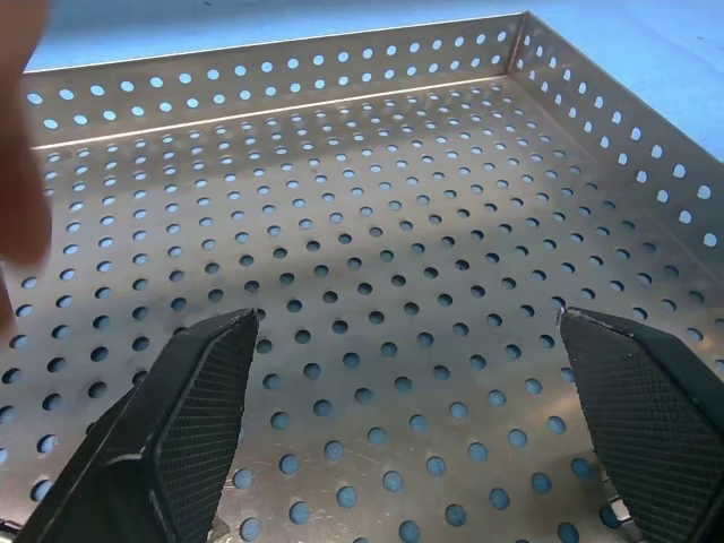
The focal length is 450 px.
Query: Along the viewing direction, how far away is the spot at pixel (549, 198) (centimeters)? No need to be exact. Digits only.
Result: 22
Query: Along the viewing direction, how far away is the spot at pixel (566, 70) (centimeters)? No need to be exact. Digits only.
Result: 25
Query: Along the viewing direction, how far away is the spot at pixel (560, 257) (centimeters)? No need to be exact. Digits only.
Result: 20
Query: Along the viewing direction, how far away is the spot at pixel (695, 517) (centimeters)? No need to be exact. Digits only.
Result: 6
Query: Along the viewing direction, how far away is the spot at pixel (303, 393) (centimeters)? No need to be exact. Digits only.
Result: 16
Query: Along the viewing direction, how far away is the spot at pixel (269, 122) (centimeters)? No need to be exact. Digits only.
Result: 25
